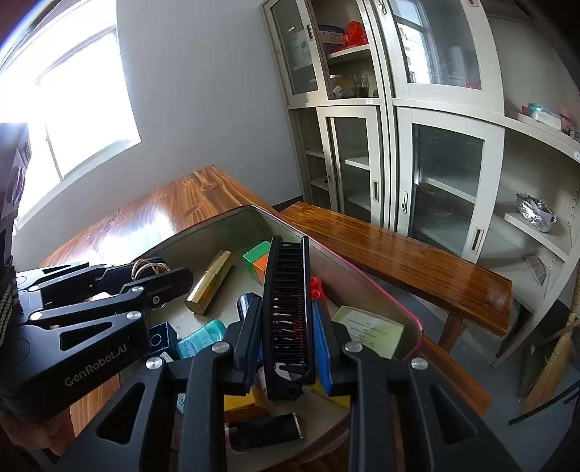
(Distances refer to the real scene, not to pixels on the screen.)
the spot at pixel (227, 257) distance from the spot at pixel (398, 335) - 199 millimetres
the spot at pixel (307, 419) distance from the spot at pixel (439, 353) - 114 millimetres
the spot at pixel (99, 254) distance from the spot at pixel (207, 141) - 1051 millimetres
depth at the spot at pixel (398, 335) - 110 millimetres
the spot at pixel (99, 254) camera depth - 408 millimetres
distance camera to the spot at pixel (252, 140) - 1336 millimetres
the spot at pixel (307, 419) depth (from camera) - 119 millimetres
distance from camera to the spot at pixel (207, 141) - 1214 millimetres
